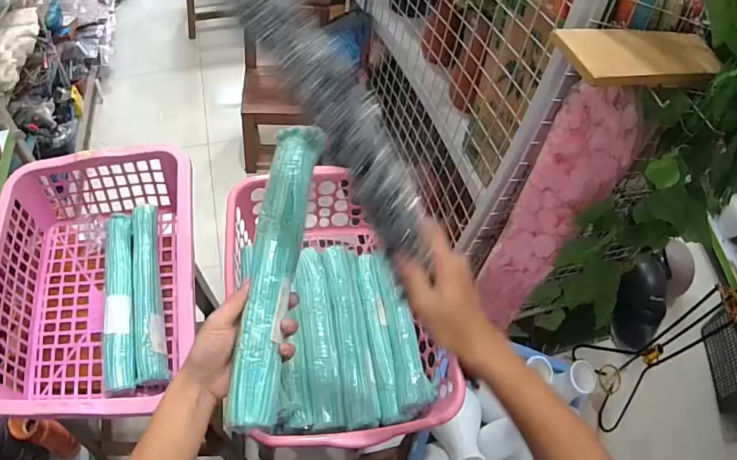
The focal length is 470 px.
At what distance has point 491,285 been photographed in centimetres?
90.4

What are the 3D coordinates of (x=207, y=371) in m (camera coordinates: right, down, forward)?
(-0.142, 0.129, 0.389)

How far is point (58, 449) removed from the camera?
2.962ft

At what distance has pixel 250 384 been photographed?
37.9 centimetres

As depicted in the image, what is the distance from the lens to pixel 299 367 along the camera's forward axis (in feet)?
2.163

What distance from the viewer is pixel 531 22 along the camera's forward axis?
70.1 cm

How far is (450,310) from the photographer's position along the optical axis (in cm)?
39.4

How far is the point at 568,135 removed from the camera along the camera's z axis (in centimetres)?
65.1

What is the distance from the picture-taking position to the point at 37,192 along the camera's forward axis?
633mm

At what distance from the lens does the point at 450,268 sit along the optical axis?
40.1cm

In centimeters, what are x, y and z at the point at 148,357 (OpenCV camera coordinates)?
(-29.5, 17.6, 56.5)
